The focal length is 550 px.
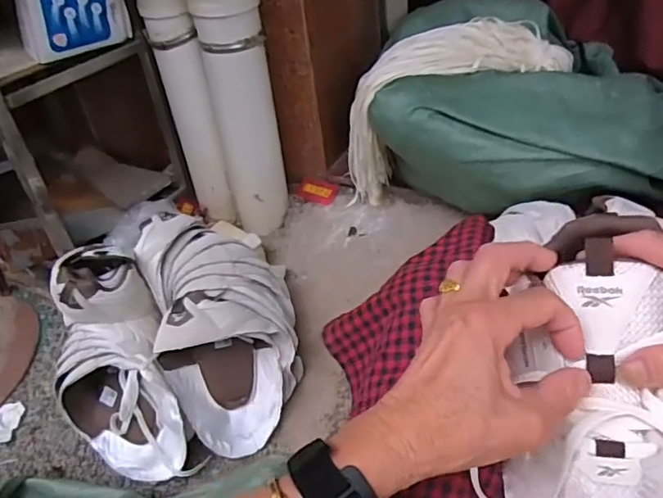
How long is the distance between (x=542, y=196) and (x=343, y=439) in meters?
0.70

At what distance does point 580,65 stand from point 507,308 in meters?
0.98

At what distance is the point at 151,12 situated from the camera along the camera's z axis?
0.95m

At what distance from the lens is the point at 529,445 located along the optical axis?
278 mm

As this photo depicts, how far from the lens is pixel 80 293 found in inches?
32.83

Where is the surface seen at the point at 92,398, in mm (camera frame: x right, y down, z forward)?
(-386, 242, 896)

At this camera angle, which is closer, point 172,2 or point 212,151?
point 172,2

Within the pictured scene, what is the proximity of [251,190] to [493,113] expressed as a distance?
48.3 centimetres

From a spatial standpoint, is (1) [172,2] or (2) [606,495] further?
(1) [172,2]

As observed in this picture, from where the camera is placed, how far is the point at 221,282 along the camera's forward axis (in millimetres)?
877

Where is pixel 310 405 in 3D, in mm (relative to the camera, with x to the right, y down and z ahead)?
(-33, 247, 877)

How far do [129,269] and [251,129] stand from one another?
1.103 feet

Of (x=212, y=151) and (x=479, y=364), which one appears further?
(x=212, y=151)

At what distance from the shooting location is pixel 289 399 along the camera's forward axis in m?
0.88

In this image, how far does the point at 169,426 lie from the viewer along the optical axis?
83.9 centimetres

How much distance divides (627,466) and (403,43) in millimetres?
811

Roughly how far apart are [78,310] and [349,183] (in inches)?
22.64

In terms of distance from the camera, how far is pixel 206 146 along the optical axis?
3.631 feet

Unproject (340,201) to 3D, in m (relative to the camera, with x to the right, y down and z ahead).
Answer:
(0.020, -0.098, 1.155)

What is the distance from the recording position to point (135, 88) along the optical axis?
1433mm

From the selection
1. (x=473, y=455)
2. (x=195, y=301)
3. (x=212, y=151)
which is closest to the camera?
(x=473, y=455)

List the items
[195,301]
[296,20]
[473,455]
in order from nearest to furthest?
[473,455]
[195,301]
[296,20]

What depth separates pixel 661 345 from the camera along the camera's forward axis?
0.989 ft
